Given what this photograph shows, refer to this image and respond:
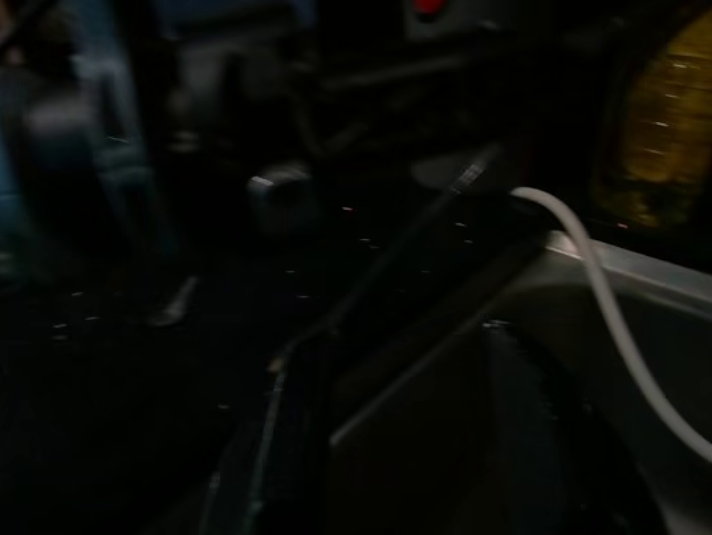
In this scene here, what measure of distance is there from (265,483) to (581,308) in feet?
1.216

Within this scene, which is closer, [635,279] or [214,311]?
[214,311]

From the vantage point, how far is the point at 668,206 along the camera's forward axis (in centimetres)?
39.7

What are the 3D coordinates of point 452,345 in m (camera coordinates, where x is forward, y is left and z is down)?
(0.346, -0.063, 0.050)

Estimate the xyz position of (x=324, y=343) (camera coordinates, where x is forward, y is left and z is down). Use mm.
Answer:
(94, 5, 13)

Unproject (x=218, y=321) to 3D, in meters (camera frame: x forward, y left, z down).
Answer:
(0.310, 0.079, 0.031)

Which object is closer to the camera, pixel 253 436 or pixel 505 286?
pixel 253 436

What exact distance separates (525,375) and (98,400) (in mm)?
233

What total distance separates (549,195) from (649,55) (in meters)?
0.121

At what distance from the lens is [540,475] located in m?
0.074

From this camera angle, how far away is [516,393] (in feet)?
0.290

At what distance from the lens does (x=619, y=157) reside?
0.416m

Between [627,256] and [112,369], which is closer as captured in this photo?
[112,369]

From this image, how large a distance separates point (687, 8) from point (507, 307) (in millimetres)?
233

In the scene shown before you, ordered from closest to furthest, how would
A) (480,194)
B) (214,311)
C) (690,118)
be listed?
(214,311) → (690,118) → (480,194)

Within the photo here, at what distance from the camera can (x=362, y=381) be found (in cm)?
29.5

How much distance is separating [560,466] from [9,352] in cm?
30.7

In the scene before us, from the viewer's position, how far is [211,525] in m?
0.064

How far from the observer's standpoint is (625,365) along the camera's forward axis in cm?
38.6

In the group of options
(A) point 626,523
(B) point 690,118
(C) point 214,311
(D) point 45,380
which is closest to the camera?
(A) point 626,523

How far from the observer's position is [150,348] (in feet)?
0.957

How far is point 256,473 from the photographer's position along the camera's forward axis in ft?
0.225

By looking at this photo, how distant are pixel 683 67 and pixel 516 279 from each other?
18.6cm
